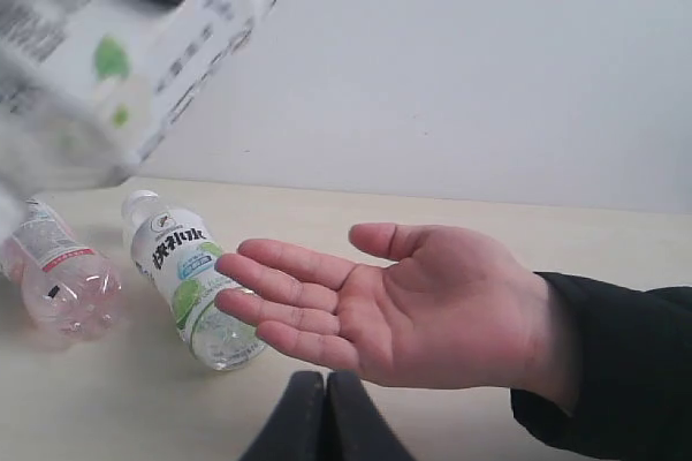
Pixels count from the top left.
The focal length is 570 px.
[request] How far in the gripper's pointing direction does the pink bottle at [65, 284] lie beyond the fingertips (centimeters)? A rough figure will do. Write numbers in words.
[reply] Twenty-six centimetres
[request] How far in the gripper's pointing direction does the dark sleeve at [613, 368] lie beyond the fingertips (centimeters)? A rough figure will do. Write numbers in words.
[reply] Ten centimetres
[request] How far in the gripper's pointing direction does the green-lime bottle at [191, 288] lie beyond the fingertips (centimeters)? A rough figure will do. Write numbers in words.
[reply] Twenty-six centimetres
